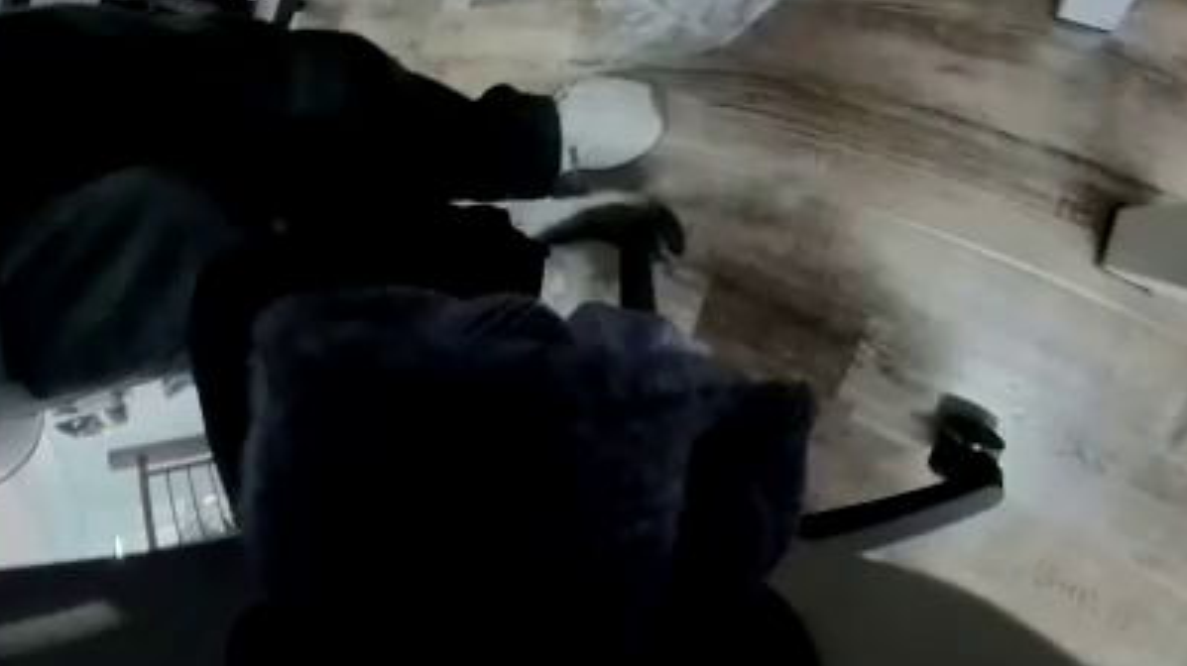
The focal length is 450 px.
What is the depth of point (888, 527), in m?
0.263
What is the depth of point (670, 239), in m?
0.512
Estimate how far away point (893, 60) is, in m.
0.343
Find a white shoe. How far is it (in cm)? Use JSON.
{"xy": [608, 123], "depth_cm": 54.0}
